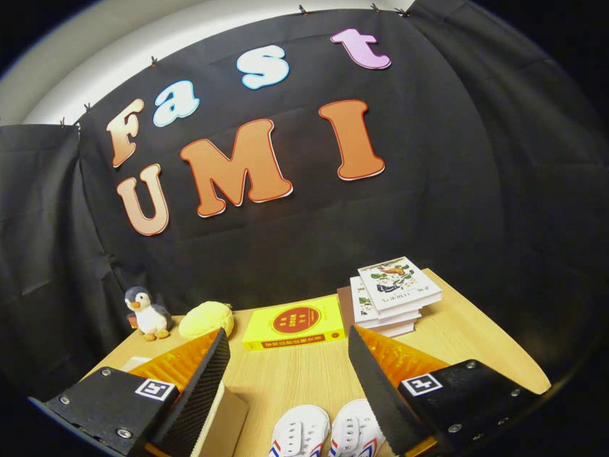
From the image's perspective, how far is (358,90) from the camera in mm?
692

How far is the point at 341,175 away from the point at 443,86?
2.061ft

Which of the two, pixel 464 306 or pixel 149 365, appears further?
pixel 464 306

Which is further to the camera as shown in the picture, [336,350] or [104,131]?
[104,131]

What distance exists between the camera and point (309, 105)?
2.344ft

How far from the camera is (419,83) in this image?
658 millimetres

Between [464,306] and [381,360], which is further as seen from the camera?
[464,306]

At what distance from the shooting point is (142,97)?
739 millimetres

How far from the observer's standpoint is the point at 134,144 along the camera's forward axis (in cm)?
78.6

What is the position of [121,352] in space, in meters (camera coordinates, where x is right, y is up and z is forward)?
(-0.645, -0.509, 0.531)

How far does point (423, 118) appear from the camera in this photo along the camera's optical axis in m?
0.690

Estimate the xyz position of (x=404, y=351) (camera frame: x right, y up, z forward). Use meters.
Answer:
(0.056, -0.076, 0.103)

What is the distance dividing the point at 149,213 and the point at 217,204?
13.75 inches

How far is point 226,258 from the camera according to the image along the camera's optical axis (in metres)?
0.849

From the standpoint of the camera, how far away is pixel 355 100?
0.700m

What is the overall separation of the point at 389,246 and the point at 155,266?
38.71 inches

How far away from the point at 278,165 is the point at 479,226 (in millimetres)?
796

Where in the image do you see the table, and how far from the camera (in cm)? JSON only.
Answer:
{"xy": [292, 376], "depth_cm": 40.0}
